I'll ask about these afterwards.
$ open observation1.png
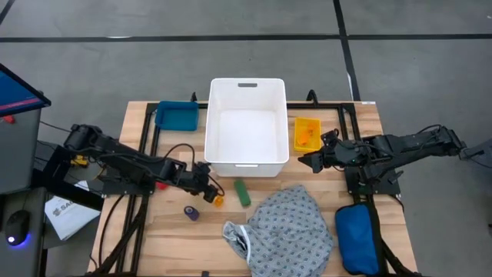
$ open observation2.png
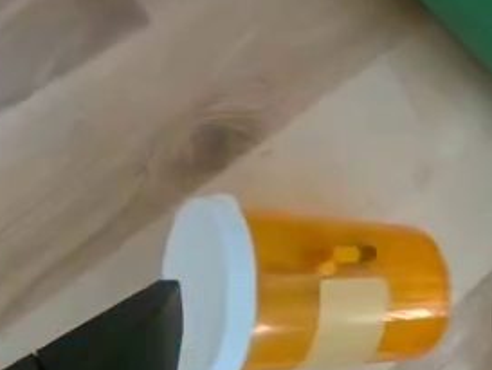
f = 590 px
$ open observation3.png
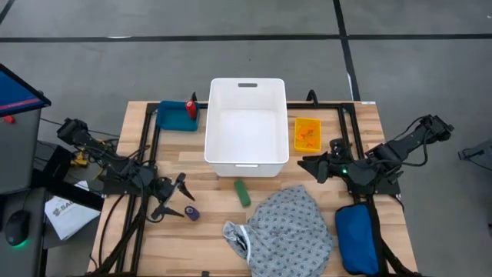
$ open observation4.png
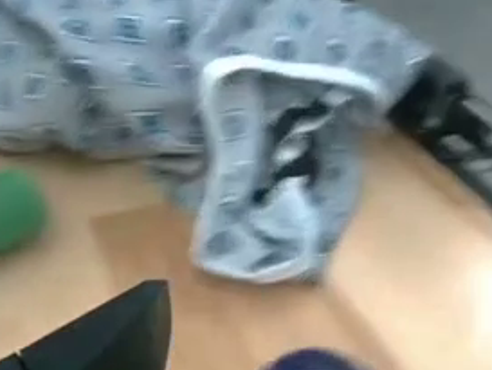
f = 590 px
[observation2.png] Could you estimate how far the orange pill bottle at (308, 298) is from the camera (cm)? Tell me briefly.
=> About 13.4 cm.
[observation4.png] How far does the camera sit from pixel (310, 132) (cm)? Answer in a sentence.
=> I'd say 34.9 cm.
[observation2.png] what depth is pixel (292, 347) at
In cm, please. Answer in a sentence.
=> That's 13.4 cm.
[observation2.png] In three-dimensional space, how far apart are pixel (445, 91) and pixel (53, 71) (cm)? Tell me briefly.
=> ~12.5 cm
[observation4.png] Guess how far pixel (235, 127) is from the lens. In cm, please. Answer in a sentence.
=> Its depth is about 31.6 cm.
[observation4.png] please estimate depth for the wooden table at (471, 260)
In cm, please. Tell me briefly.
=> Close to 32.1 cm.
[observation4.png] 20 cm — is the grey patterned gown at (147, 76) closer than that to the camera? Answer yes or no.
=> No.
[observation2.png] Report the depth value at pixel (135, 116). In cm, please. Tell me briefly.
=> Looks like 16.1 cm.
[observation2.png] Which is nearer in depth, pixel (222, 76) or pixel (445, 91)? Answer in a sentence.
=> Pixel (222, 76) is closest.
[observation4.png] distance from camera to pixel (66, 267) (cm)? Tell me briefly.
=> Depth: 29.7 cm.
